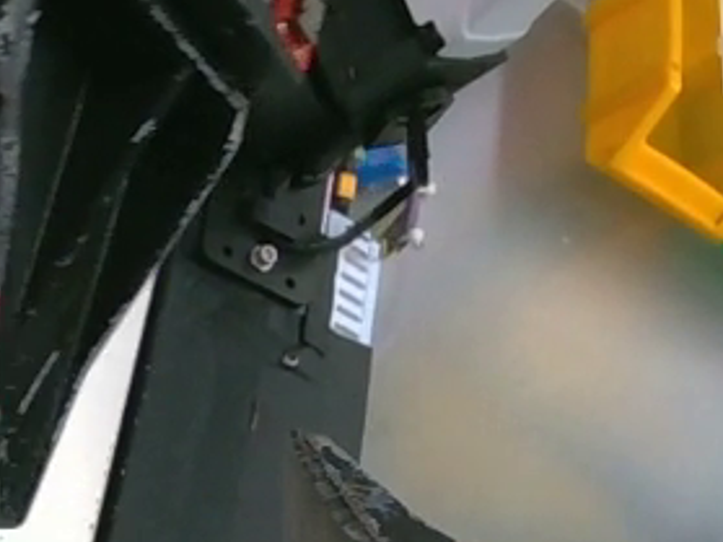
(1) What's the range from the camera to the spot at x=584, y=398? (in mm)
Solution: I'd estimate 736 mm.
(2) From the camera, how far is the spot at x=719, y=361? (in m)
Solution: Roughly 0.848 m.
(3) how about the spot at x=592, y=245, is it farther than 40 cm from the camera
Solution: yes
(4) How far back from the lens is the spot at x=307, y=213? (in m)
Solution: 0.612 m from the camera.
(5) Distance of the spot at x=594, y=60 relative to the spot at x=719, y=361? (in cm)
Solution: 23.0 cm or so.
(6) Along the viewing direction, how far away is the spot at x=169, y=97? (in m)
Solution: Maybe 0.169 m.
